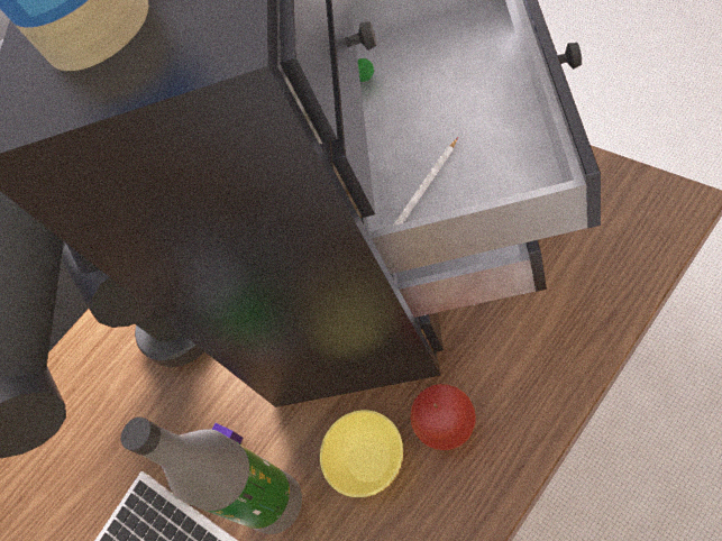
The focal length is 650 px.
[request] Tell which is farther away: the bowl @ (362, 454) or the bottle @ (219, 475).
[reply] the bowl
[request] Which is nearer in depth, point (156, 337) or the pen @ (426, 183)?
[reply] the pen @ (426, 183)
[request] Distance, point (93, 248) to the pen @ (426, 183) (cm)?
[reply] 34.2 cm
